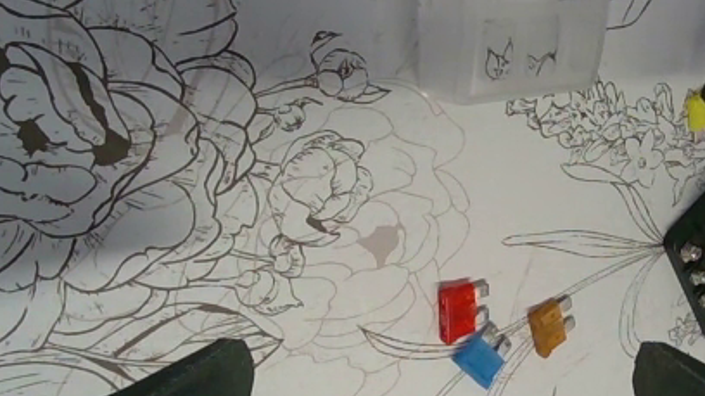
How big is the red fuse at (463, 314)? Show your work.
Actual size: about 1.9 cm
Endpoints: (463, 281), (463, 336)
Size in the image = 336 - 281 = 55 px
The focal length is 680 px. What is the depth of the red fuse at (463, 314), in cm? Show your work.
Distance from the camera = focal length * actual size / size in the image = 680 * 1.9 / 55 = 23.5 cm
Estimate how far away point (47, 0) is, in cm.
14.0
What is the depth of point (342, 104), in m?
0.182
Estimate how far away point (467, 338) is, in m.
0.234
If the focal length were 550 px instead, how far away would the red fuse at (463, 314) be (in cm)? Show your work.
Distance from the camera = focal length * actual size / size in the image = 550 * 1.9 / 55 = 19.0 cm
